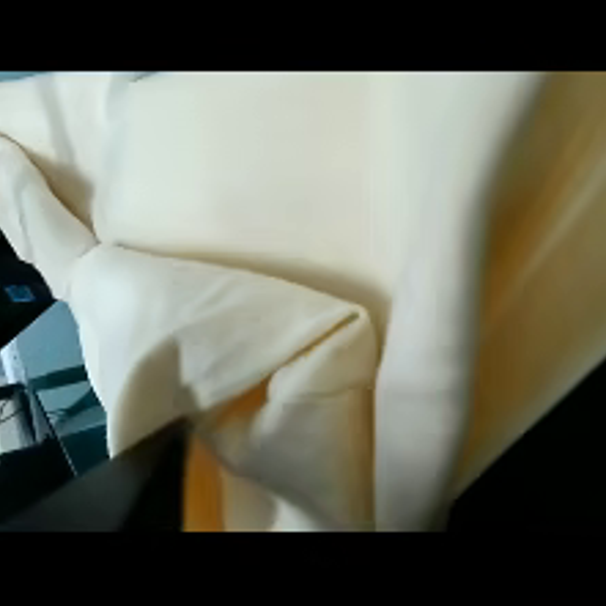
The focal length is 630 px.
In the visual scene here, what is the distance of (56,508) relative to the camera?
0.110 m

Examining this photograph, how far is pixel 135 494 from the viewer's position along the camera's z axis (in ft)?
0.383

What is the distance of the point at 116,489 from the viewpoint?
0.118 m

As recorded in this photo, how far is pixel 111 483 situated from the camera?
12.0 centimetres
